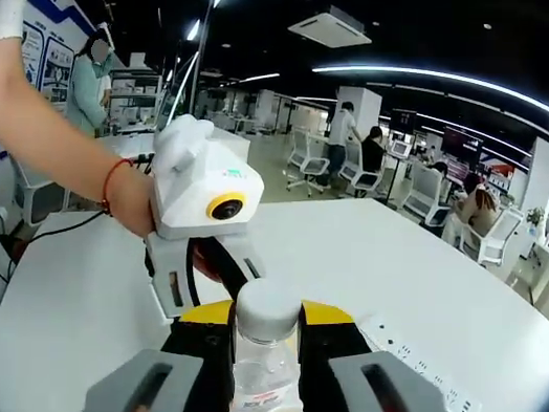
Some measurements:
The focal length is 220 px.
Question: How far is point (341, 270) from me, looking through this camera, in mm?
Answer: Roughly 422 mm.

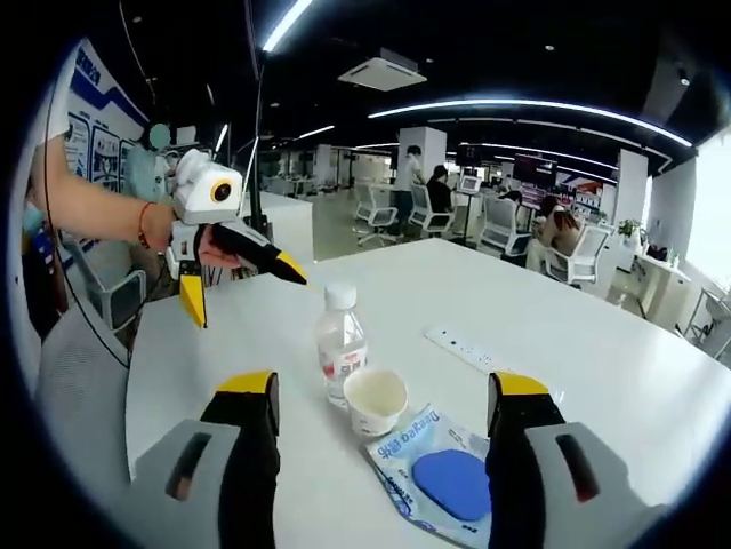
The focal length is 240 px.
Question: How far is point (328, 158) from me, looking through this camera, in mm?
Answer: Roughly 5085 mm.

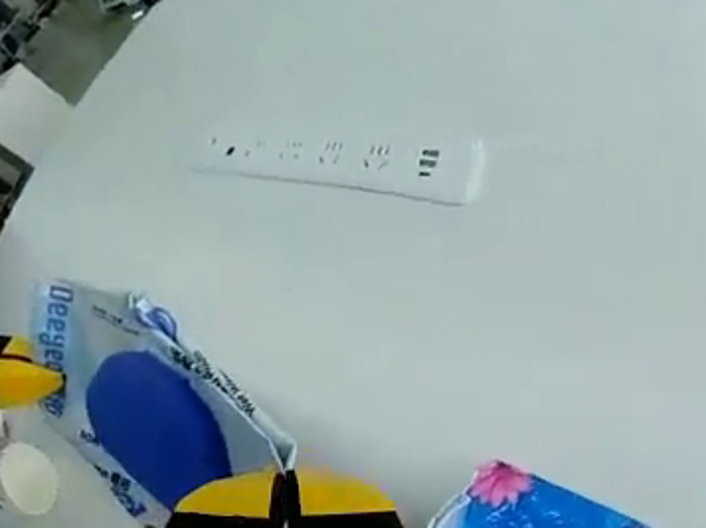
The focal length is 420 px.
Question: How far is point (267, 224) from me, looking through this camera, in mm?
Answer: Roughly 339 mm.

